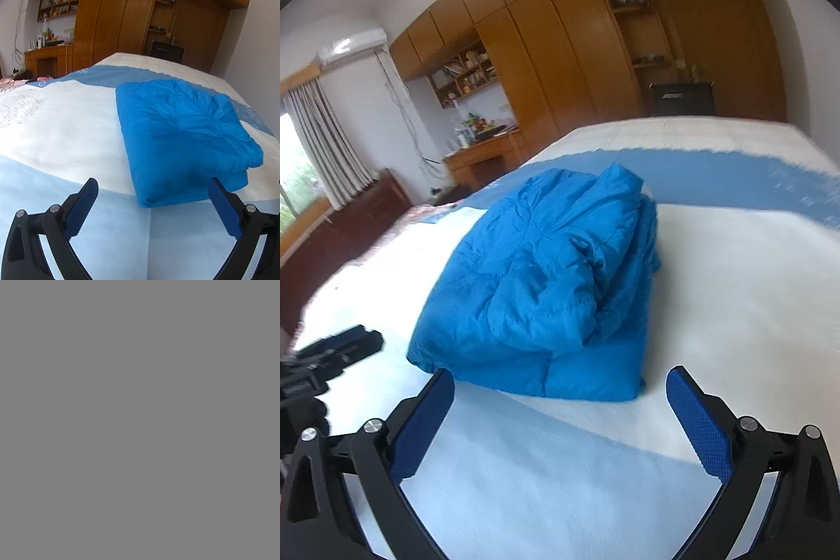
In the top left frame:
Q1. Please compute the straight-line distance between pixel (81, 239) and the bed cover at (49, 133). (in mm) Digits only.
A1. 204

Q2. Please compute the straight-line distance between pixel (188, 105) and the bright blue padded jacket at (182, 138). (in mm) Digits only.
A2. 83

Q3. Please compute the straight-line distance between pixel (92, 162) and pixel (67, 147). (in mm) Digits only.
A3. 58

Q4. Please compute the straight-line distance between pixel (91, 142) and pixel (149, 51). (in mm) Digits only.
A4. 1922

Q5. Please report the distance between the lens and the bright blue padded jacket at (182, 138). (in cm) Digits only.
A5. 17

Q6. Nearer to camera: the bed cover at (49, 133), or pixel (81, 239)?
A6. pixel (81, 239)

